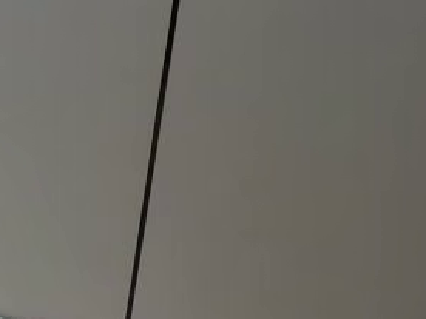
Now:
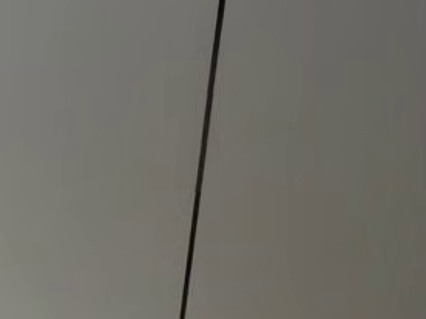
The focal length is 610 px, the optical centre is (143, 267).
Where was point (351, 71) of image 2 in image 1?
[320, 20]
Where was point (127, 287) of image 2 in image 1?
[74, 247]
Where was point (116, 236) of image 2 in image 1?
[63, 192]
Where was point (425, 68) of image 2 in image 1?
[397, 20]
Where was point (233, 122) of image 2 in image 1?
[193, 71]
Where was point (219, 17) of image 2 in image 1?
out of view
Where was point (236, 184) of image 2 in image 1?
[194, 139]
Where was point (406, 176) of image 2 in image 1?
[371, 135]
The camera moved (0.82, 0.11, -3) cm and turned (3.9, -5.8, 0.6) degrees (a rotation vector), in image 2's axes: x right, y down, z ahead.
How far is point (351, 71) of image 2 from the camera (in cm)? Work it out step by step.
Match in image 1: (320, 20)
Lens distortion: small
Without the rotation = (320, 20) rotated by (-3.9, 5.8, -0.6) degrees = (381, 57)
Shift in x = 381 − 351 = 30 px
Pixels from centre = 381 − 143 = 238 px
Depth = (focal length × move right − pixels from centre × move ahead) ÷ shift = (610 × 0.82 − 238 × (-3)) ÷ 30 = (500.2 − (-714)) ÷ 30 = 1214.2 ÷ 30 = 40.5 cm
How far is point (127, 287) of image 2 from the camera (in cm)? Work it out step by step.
Match in image 1: (74, 247)
Lens distortion: small
Without the rotation = (74, 247) rotated by (-3.9, 5.8, -0.6) degrees = (136, 289)
Shift in x = 136 − 127 = 9 px, too small to triangulate
Depth ≈ 50.4 cm
